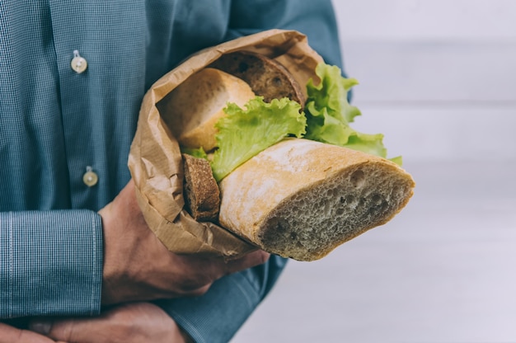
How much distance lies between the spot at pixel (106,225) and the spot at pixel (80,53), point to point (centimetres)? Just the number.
12.3

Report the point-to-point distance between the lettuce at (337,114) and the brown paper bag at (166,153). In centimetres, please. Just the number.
12.8

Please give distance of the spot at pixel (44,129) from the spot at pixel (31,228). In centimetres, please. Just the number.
7.1

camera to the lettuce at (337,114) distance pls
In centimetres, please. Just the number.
73.2

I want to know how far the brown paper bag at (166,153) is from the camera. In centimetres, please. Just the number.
68.3

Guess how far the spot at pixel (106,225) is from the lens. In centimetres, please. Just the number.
74.8

